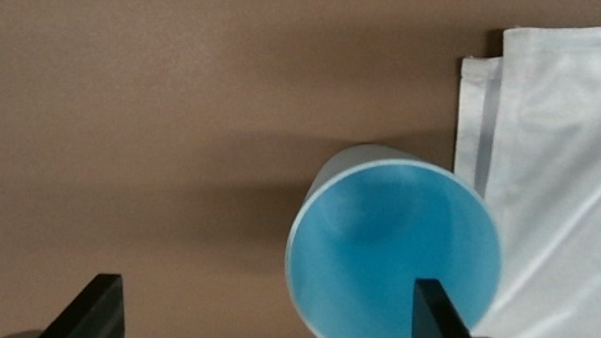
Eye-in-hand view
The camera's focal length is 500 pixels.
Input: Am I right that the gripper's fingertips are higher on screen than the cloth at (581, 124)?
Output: No.
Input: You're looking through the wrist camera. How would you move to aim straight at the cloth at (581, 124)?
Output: To aim the arm at the cloth at (581, 124), jog it 15.1 cm right and 5.0 cm up.
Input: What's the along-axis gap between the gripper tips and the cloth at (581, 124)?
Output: The remaining forward travel before the fingers are even with the cloth at (581, 124) is 8.7 cm.
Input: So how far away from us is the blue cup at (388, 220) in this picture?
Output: The range from the camera to the blue cup at (388, 220) is 25.6 cm.
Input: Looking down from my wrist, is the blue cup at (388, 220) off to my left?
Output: No.
